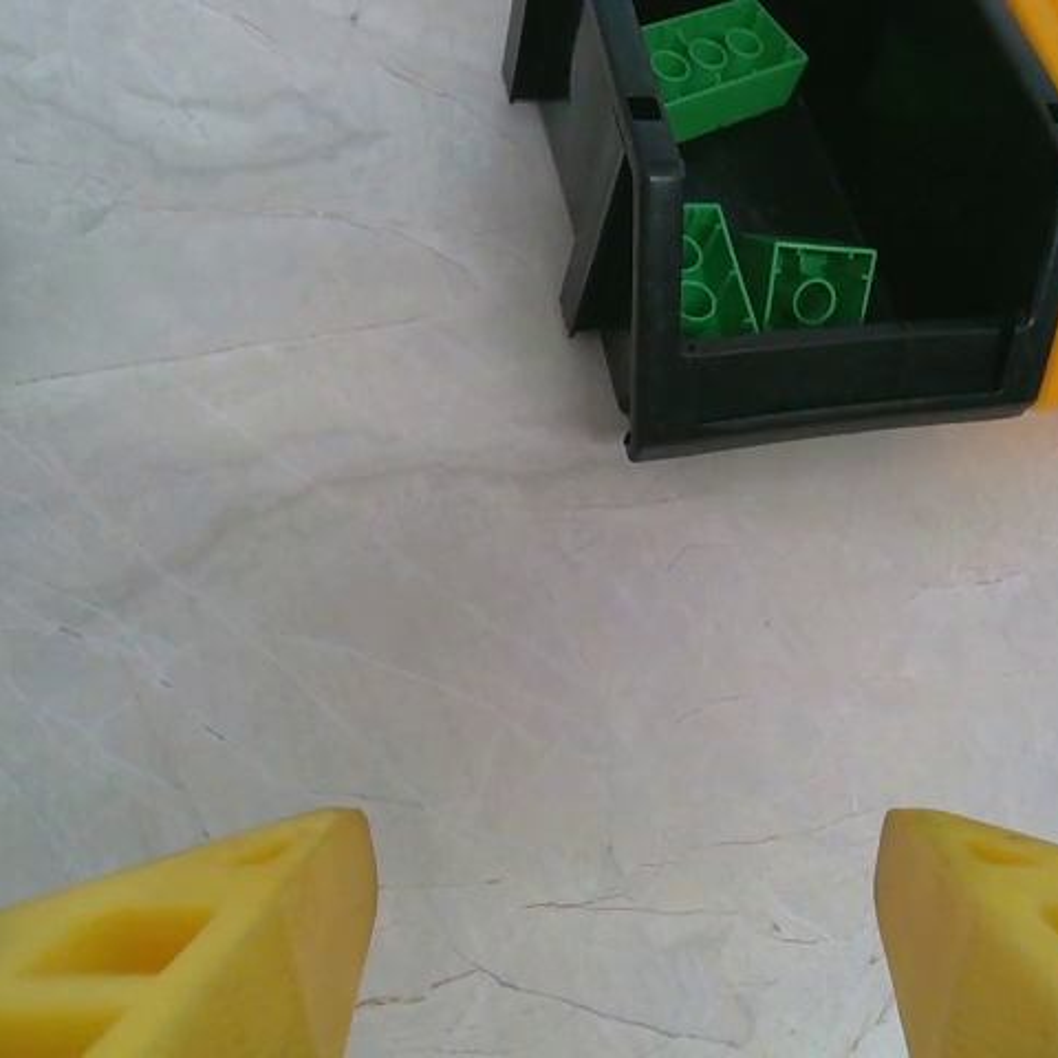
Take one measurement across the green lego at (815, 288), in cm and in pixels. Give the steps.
Actual span ≈ 3.6 cm
Opposite edges: (746, 281), (869, 294)
Span in the image = √((869 - 746)² + (294 - 281)²) = 124 px
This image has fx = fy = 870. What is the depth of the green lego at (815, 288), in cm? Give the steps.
Depth = focal length × actual span / span in the image = 870 × 3.6 / 124 = 25.3 cm
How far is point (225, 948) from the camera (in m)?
0.062
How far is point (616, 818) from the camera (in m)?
0.201
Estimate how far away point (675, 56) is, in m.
0.270
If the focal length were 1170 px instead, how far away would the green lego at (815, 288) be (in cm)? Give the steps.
Depth = focal length × actual span / span in the image = 1170 × 3.6 / 124 = 34.0 cm
